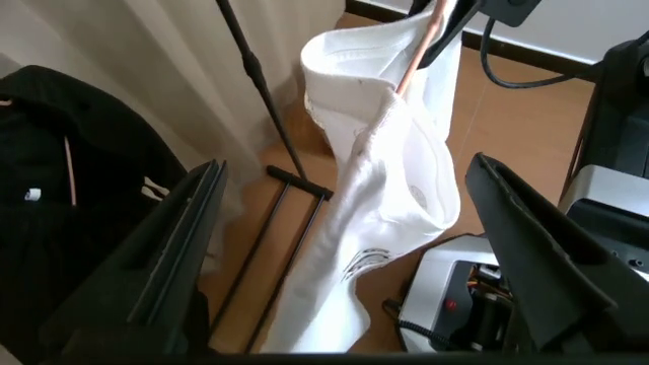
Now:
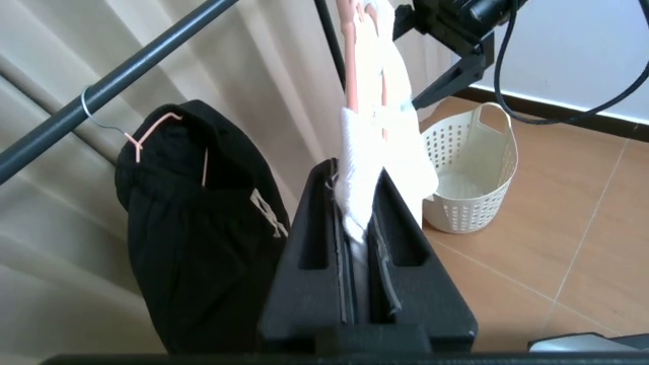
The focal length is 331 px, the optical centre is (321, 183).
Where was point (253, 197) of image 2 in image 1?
[143, 189]
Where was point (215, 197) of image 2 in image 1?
[94, 211]
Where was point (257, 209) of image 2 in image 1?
[151, 200]
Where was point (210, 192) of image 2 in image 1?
[85, 208]
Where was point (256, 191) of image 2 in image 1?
[145, 179]
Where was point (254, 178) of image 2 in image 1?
[139, 166]
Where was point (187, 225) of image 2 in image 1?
[64, 259]
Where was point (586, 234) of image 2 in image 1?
[465, 146]
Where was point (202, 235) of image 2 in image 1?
[89, 261]
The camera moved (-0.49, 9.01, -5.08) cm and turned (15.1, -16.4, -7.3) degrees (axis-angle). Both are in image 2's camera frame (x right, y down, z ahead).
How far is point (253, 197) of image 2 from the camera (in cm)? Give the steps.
Same point in image 1: (143, 189)
Lens distortion: small
Corrected for the turn = (143, 189) rotated by (-15.1, 16.4, 7.3) degrees = (243, 258)
Disparity in y = 258 - 197 = 61 px
Pixels from centre = 258 - 183 = 75 px
Depth = (focal length × move down - pixels from centre × move ahead) / disparity = (331 × 9.01 - 75 × (-5.08)) / 61 = (2982.31 - (-381)) / 61 = 3363.31 / 61 = 55.1 cm
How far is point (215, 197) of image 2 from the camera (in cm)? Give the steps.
Same point in image 1: (94, 211)
Lens distortion: small
Corrected for the turn = (94, 211) rotated by (-15.1, 16.4, 7.3) degrees = (200, 271)
Disparity in y = 271 - 197 = 74 px
Pixels from centre = 271 - 183 = 88 px
Depth = (focal length × move down - pixels from centre × move ahead) / disparity = (331 × 9.01 - 88 × (-5.08)) / 74 = (2982.31 - (-447.04)) / 74 = 3429.35 / 74 = 46.3 cm
